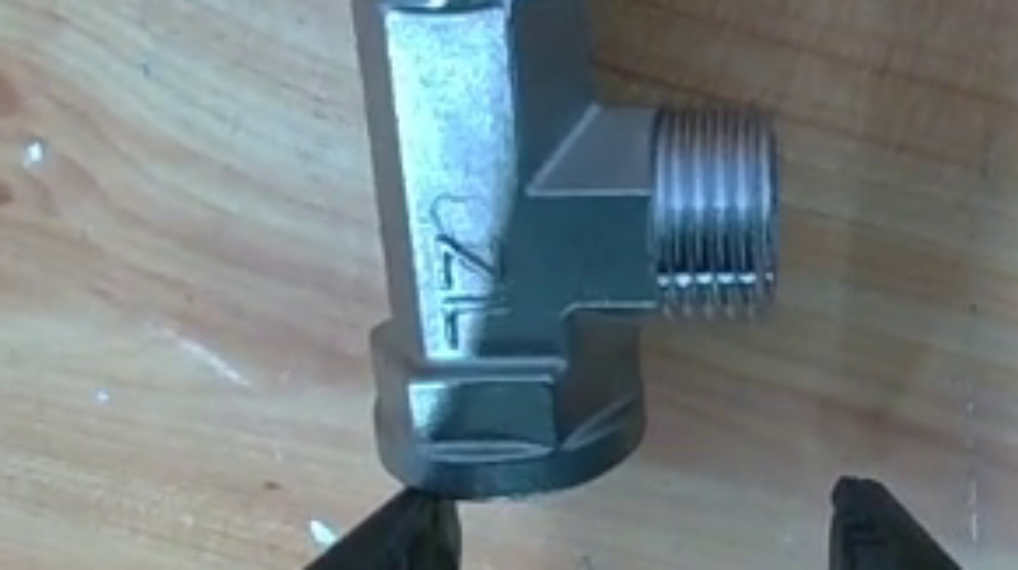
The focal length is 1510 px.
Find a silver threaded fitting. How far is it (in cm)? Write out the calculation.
Location: (708, 141)
Edges: (715, 110), (715, 316)
Size in the image = 316 - 110 = 206 px
Real size: about 1.8 cm
Distance = focal length * real size / size in the image = 1510 * 1.8 / 206 = 13.2 cm
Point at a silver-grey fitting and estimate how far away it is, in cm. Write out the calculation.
Location: (575, 211)
Edges: (377, 184), (775, 159)
Size in the image = sqrt((775 - 377)^2 + (184 - 159)^2) = 399 px
Real size: about 3.4 cm
Distance = focal length * real size / size in the image = 1510 * 3.4 / 399 = 12.9 cm
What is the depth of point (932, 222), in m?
0.144
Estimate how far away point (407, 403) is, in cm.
13.4
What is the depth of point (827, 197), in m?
0.144
